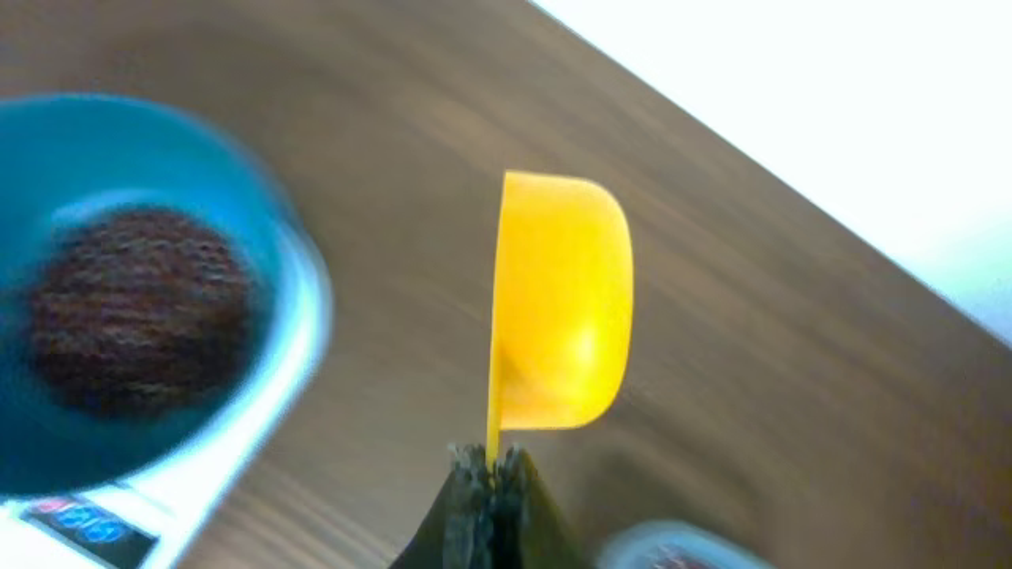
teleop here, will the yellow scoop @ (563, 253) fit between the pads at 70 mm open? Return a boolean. True
